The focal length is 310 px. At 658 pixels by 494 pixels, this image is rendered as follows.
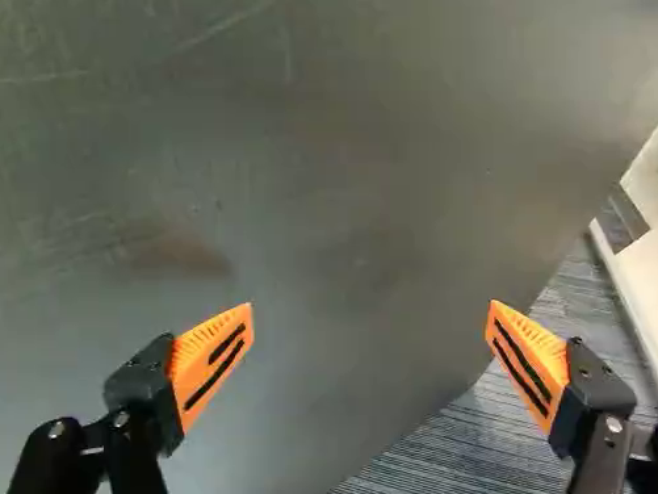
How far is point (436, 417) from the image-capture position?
909 millimetres

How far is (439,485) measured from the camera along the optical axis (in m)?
0.803

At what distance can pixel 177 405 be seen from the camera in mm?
128

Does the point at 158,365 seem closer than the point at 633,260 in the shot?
Yes

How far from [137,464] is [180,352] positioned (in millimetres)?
49

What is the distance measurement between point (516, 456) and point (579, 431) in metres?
0.994

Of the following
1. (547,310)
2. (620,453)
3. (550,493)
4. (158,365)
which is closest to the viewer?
(620,453)

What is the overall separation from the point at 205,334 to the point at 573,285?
1.509 meters

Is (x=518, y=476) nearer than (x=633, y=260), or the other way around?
(x=518, y=476)

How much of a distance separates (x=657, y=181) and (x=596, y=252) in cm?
45.2

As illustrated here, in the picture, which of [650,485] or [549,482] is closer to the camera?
[650,485]

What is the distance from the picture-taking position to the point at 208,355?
148 mm

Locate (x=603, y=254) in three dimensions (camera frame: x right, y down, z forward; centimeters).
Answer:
(115.4, 3.0, 119.8)

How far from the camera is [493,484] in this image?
79.2 cm

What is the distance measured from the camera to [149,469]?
0.094 m

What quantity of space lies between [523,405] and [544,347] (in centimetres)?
103.5

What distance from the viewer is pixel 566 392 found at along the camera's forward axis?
10.5 cm

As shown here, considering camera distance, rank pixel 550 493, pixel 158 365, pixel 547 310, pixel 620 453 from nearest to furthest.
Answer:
pixel 620 453
pixel 158 365
pixel 550 493
pixel 547 310

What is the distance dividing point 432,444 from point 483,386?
0.247 metres

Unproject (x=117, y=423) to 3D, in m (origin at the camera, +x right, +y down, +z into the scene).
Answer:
(-0.067, 0.056, 0.108)

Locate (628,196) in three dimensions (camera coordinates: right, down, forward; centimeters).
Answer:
(157.7, -26.7, 147.4)

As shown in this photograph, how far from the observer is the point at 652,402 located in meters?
0.880

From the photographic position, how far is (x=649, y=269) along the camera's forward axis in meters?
1.051
